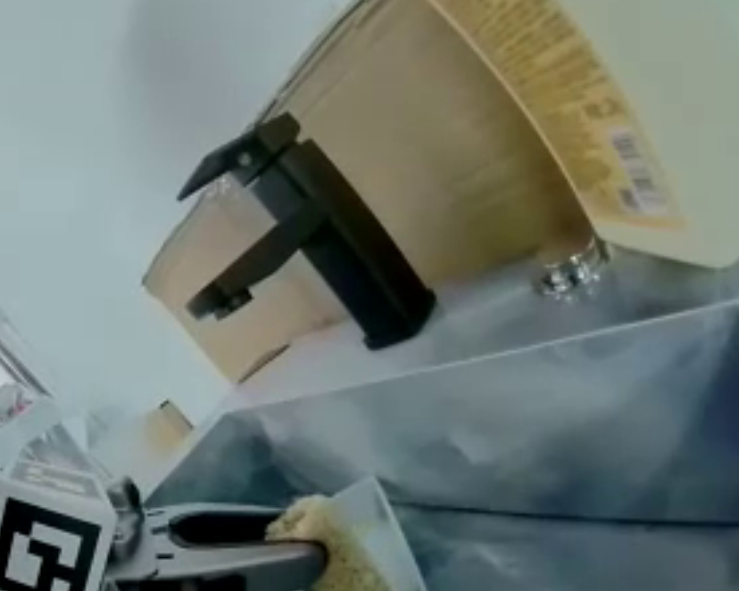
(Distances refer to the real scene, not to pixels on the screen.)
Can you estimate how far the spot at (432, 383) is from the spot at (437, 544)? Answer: 136 mm.
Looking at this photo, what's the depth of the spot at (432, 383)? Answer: 248 mm.
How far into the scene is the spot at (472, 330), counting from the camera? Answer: 257 mm.
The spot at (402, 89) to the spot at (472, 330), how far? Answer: 176 mm.
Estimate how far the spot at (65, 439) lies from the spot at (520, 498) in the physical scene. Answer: 1244 mm.
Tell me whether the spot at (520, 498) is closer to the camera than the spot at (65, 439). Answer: Yep.
